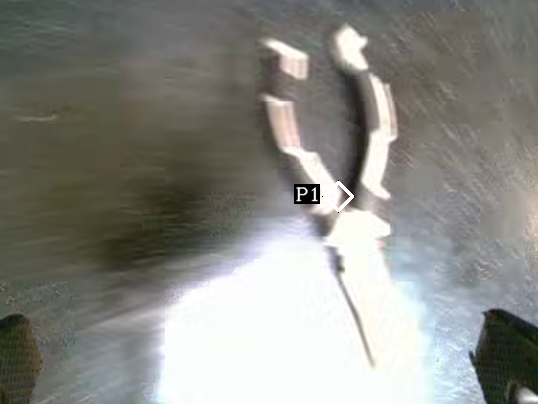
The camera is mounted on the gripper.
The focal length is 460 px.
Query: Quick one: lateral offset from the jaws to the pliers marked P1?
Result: right by 3.8 cm
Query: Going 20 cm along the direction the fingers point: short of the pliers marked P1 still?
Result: no
